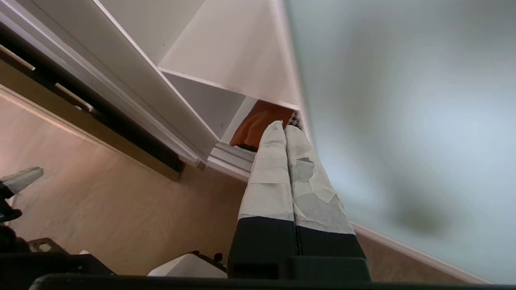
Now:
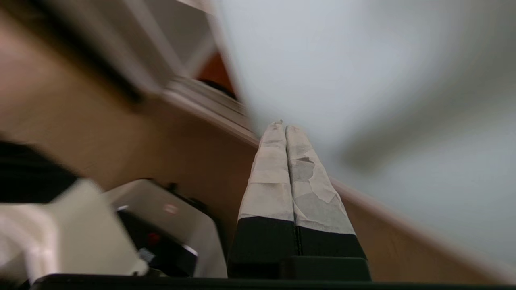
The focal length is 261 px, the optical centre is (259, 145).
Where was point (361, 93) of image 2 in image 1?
[412, 166]
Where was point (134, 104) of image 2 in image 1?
[176, 173]
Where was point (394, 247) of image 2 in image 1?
out of view
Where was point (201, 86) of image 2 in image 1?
[238, 150]
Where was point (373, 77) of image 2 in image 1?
[425, 155]
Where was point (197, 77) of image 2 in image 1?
[234, 143]
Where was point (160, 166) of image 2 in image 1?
[204, 233]
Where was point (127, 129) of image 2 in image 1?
[171, 198]
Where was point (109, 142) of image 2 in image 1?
[155, 212]
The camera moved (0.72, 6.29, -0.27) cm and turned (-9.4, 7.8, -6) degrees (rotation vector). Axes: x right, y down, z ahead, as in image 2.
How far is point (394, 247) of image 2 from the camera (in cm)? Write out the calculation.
Match in image 1: out of view, so can't triangulate
Depth: about 84.9 cm
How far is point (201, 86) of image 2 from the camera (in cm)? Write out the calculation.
Match in image 1: (238, 150)
Lens distortion: small
Corrected for the turn = (238, 150) rotated by (9.4, -7.8, 6) degrees = (203, 102)
Disparity in y = 102 - 86 = 16 px
Pixels from centre = 102 - 145 = -43 px
Depth = (focal length * move down - pixels from centre * move ahead) / disparity = (261 * 6.29 - (-43) * (-0.27)) / 16 = (1641.69 - 11.61) / 16 = 1630.08 / 16 = 101.9 cm
